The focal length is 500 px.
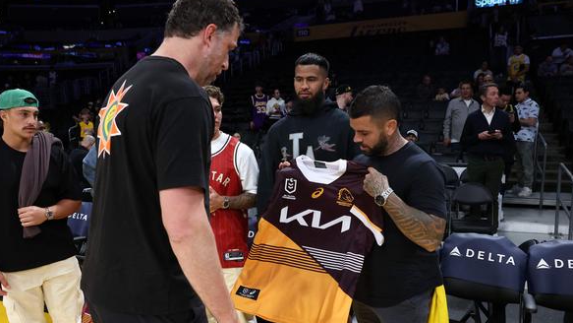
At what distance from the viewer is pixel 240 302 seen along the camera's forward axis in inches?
111

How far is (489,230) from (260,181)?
3463 mm

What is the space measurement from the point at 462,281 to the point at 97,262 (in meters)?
2.59

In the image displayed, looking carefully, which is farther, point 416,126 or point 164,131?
point 416,126

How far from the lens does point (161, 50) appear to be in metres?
1.59

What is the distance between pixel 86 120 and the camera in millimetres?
11351

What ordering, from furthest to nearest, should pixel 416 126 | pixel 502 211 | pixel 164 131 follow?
1. pixel 416 126
2. pixel 502 211
3. pixel 164 131

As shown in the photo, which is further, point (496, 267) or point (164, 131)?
point (496, 267)

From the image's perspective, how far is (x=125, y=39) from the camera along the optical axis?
89.0ft

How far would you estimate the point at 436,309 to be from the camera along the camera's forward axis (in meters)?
2.55

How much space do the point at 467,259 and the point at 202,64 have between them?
257 centimetres

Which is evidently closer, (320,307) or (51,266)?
(320,307)

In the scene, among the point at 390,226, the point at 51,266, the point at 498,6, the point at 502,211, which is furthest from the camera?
the point at 498,6

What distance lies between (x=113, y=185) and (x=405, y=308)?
1.58 m

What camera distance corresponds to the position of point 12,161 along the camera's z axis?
309cm

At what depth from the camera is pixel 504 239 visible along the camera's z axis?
11.5ft

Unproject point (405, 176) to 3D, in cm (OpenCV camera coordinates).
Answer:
(58, 7, 245)

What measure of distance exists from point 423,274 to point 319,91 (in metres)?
1.33

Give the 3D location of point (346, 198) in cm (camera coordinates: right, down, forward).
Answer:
(32, 20, 267)

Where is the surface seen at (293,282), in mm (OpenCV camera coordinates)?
(38, 667, 2792)

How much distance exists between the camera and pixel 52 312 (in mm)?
3197

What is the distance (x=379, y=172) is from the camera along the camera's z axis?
248cm

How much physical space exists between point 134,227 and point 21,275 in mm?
2045
